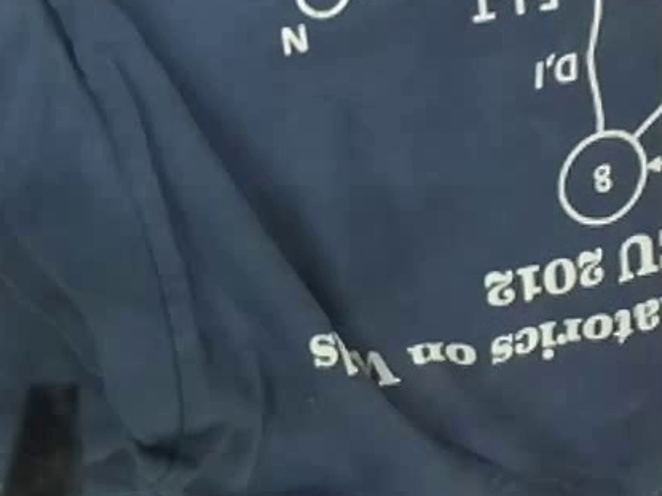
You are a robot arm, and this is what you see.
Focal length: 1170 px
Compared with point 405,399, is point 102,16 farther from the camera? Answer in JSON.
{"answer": false}
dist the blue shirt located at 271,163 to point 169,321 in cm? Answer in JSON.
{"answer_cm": 5.4}
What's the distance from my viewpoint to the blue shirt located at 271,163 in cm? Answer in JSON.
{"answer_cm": 33.8}
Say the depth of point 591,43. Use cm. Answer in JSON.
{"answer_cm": 33.4}
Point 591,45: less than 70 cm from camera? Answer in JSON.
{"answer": true}
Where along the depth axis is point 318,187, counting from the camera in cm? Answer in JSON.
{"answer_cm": 34.1}
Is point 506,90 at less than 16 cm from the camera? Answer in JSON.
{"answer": false}
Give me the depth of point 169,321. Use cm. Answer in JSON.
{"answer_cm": 32.5}
